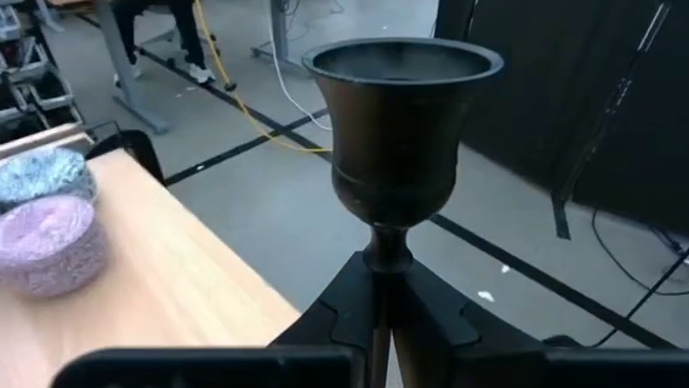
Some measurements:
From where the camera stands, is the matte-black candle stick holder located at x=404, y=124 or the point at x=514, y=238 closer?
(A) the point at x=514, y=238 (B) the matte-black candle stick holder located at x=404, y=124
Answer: (B)
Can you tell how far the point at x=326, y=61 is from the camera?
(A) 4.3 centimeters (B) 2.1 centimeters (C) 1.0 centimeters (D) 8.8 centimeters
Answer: (D)
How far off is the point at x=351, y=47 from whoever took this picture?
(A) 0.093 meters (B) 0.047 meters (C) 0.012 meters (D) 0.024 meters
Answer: (A)
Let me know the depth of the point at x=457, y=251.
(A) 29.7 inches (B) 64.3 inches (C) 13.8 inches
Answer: (B)
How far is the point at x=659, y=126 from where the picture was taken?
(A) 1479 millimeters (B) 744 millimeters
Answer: (A)
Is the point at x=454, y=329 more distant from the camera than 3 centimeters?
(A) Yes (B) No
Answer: (A)
